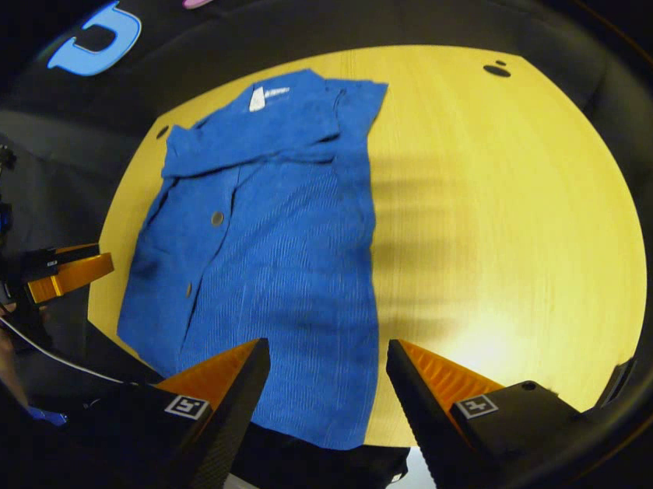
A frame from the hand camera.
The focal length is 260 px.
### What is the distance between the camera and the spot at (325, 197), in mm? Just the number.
267

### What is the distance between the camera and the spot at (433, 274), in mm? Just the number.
213

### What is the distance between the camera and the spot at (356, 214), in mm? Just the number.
240

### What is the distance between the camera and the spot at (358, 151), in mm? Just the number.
268

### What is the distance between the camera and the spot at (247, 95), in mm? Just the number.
427

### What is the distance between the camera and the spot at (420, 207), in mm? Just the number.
239

